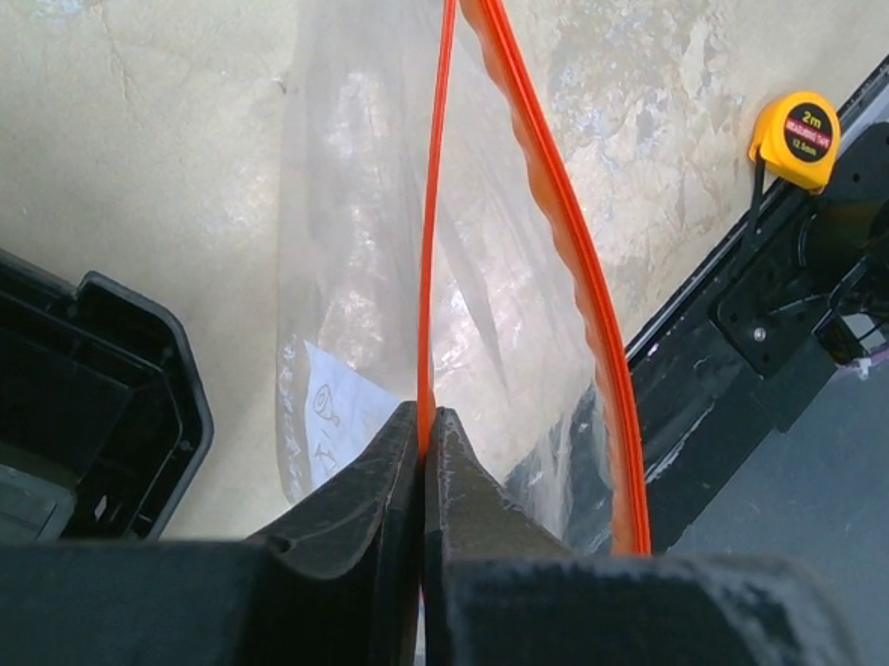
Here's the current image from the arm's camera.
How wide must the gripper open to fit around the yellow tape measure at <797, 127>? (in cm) 6.1 cm
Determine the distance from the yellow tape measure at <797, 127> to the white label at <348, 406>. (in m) 0.344 m
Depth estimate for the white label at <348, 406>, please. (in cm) 37.7 cm
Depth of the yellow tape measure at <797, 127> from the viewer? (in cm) 43.1 cm
